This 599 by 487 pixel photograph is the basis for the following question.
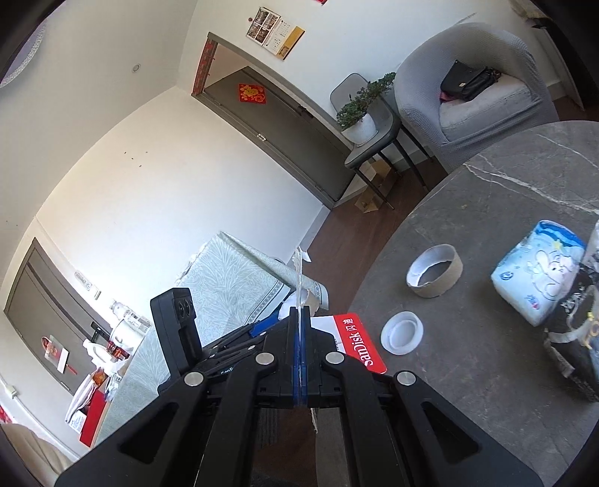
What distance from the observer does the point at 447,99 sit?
0.81 m

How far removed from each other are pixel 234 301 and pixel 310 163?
2.15 metres

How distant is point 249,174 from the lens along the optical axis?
2130mm

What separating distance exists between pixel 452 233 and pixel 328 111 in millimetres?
1722

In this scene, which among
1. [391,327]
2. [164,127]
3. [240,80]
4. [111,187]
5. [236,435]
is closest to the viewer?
[236,435]

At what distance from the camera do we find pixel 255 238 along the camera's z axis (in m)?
2.07

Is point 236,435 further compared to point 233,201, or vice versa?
point 233,201

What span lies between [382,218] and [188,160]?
69.03 inches

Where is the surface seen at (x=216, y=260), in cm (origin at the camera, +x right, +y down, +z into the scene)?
(-24.5, 2.5, 65.7)

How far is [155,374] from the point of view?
519 mm

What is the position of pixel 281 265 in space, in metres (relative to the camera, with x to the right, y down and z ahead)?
(-0.056, 0.039, 0.722)

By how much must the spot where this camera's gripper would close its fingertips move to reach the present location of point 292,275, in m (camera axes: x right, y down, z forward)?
(-0.023, 0.037, 0.593)

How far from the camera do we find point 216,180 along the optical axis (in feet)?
6.42

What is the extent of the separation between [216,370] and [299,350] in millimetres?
122

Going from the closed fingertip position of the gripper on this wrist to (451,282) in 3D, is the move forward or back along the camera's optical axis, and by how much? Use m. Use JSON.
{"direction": "forward", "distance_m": 0.043}

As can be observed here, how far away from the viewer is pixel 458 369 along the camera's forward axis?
12.1cm

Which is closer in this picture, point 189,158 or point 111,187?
point 111,187

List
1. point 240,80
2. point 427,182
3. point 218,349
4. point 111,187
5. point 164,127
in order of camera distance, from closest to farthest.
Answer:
point 218,349
point 427,182
point 111,187
point 164,127
point 240,80

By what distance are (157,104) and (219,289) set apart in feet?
7.71

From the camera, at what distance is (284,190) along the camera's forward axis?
7.505ft

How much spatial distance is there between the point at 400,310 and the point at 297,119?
278.9 centimetres

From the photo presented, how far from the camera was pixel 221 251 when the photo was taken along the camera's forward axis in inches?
26.10

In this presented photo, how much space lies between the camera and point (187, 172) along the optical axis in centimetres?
183.4

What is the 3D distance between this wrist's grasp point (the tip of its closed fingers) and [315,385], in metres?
0.06

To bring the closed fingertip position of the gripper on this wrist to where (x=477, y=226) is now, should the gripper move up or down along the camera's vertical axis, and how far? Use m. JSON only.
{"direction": "up", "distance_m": 0.063}

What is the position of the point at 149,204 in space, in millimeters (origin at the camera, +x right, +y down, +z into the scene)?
(-1282, -413, 1639)

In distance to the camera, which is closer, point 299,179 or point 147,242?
point 147,242
